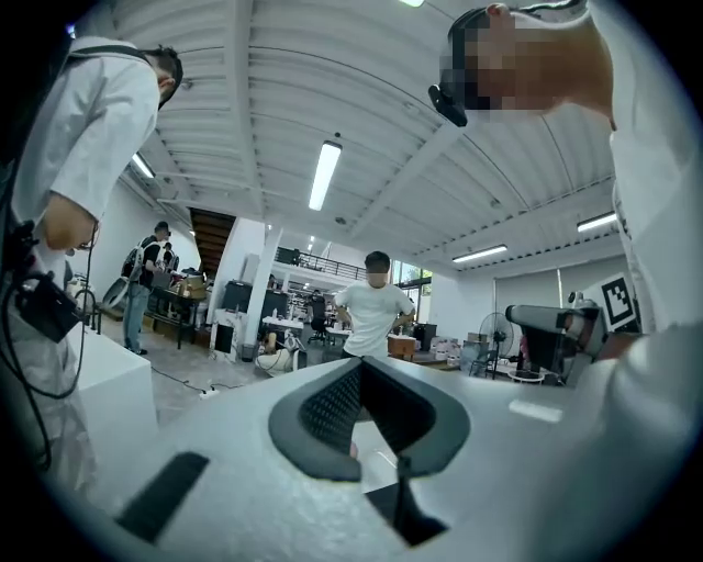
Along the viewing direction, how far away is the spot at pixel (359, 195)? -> about 7.9ft
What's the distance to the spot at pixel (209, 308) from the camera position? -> about 8.1ft
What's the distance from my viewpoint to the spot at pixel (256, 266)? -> about 12.9ft
